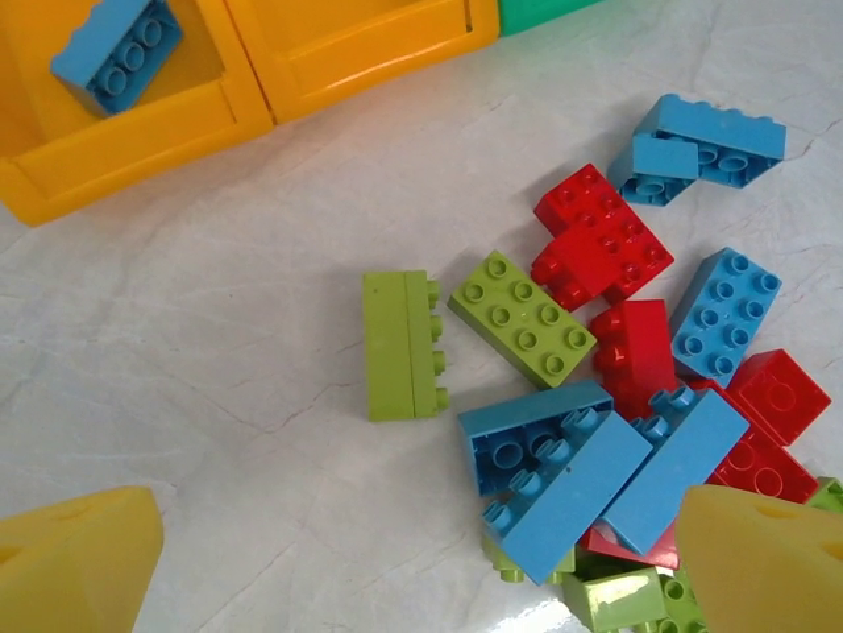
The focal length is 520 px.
If this photo were mirrored horizontally, which would appear on the left, the long blue brick @ (694, 429) or the blue lego @ (112, 58)?
Answer:
the long blue brick
Would a rule saying the gripper must be to the right of the long blue brick @ (694, 429), in the camera's view, be satisfied?
Answer:
no
Which has less clearance from the photo's bottom edge, the long blue brick @ (694, 429) or the blue lego @ (112, 58)?
Answer:
the long blue brick
Turning the camera which way, left or right, would succeed in moving the blue lego @ (112, 58) toward the centre of the frame?
Answer:
left
If y counts upward from the bottom of the image, does min(y of the blue lego @ (112, 58), y of the long blue brick @ (694, 429)) equal the y of the blue lego @ (112, 58)?
Answer:
no
